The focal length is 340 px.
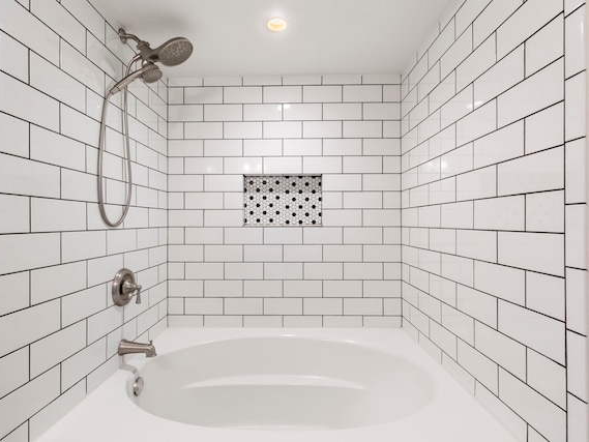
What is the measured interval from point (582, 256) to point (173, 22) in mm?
1655

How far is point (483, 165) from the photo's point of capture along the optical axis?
3.66 ft

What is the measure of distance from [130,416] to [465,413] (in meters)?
1.11

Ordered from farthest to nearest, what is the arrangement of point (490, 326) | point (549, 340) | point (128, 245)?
point (128, 245) → point (490, 326) → point (549, 340)

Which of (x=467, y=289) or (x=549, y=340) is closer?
(x=549, y=340)

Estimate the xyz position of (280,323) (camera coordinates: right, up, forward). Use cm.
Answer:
(-9, -61, 202)

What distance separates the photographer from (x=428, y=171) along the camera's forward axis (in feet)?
5.21

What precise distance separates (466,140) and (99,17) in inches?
57.7

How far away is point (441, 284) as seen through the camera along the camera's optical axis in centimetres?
145

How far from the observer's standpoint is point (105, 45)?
1.34 m

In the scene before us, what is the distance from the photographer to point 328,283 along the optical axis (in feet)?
6.59

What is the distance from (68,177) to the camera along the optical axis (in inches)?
44.0

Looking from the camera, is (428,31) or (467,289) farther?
(428,31)

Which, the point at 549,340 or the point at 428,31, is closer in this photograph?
the point at 549,340

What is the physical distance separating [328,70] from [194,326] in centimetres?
169

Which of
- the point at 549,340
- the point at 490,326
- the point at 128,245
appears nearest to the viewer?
the point at 549,340

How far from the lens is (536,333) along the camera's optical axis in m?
0.88

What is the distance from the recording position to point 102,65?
4.34 feet

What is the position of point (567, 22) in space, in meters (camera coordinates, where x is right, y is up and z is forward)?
(0.60, 0.44, 0.77)

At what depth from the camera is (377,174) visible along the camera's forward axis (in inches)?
79.3

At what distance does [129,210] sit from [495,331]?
4.95 feet

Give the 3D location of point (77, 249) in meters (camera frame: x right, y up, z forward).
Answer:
(-0.75, -0.10, 1.16)

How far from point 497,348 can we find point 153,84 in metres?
1.94
